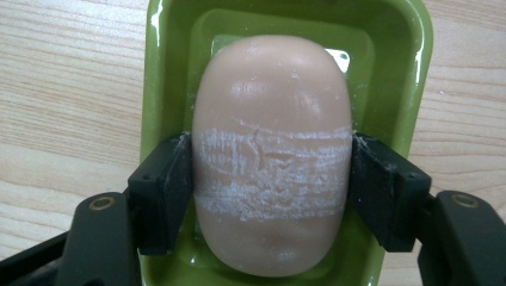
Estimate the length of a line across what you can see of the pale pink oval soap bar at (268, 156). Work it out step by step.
Real size ≈ 5.1 cm
Opposite edges: (193, 156), (350, 156)
Apparent size = 350 - 193 = 157 px
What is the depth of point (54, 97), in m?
0.122
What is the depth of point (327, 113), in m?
0.078
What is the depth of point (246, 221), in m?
0.083
